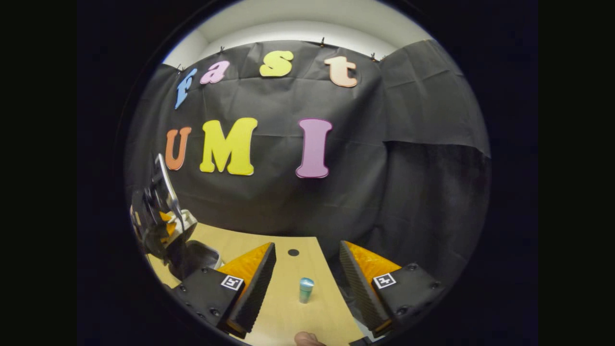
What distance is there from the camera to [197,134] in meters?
0.664

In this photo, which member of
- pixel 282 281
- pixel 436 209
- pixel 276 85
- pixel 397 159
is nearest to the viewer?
pixel 282 281

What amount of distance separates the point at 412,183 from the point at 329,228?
56.3cm

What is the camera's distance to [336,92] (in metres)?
0.722

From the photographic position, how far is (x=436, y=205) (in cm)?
56.1

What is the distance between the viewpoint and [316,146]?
728mm

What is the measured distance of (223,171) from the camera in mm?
688

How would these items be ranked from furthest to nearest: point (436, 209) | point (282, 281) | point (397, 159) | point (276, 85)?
1. point (397, 159)
2. point (276, 85)
3. point (436, 209)
4. point (282, 281)

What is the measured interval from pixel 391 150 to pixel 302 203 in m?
0.656

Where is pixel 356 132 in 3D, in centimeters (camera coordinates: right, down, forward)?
(26.3, -27.7, 78.2)

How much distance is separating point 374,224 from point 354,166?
1.507 ft

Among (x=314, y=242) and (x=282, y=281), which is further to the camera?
(x=314, y=242)

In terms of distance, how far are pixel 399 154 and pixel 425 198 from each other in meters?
0.335

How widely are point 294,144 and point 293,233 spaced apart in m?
0.539

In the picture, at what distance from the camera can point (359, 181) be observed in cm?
81.9

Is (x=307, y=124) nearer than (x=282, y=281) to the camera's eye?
No

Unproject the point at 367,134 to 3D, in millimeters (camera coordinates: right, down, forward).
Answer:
(337, -275, 799)

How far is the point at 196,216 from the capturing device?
2.324 ft

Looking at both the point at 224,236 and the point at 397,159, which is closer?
the point at 224,236

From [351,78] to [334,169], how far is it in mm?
675

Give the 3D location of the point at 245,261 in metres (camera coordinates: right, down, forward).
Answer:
(-0.052, 0.079, 0.097)

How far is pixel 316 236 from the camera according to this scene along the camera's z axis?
2.673 ft

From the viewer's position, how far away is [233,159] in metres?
0.680
